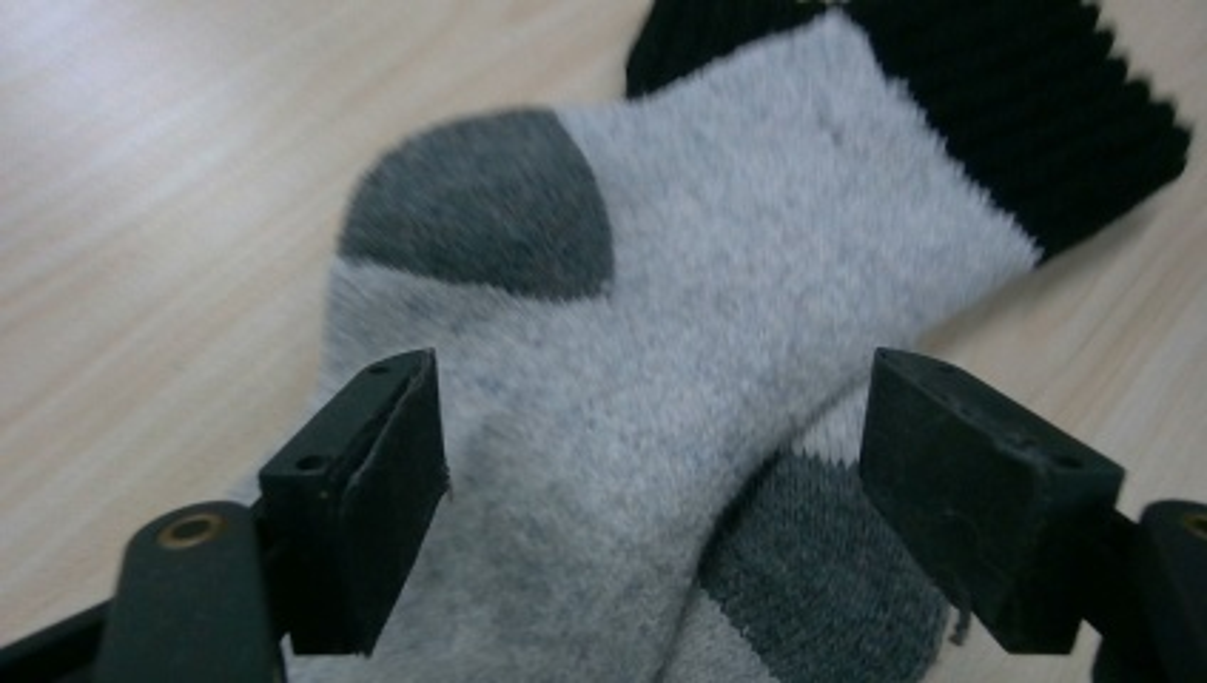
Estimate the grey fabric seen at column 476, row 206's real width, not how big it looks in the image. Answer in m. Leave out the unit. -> 0.05
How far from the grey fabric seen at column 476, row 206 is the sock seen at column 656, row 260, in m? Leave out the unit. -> 0.04
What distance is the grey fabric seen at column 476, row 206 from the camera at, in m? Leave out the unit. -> 0.13
